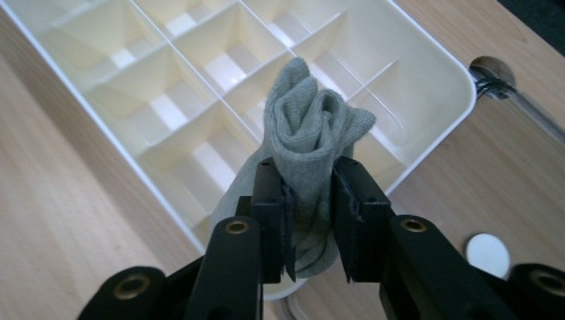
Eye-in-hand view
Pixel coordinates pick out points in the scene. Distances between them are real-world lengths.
Q: So how far is the spot at (x=364, y=231) from the spot at (x=421, y=131)?
A: 196 mm.
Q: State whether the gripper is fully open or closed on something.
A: Closed on something
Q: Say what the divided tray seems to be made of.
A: The divided tray seems to be made of plastic.
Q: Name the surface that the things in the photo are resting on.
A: A light wood-grain surface
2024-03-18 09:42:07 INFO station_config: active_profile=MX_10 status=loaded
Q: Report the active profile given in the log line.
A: The active profile is MX_10.
Q: how far is the spot at (x=21, y=266) from the rolled grey-green cloth seen at (x=307, y=134) in real life
A: 233 mm.
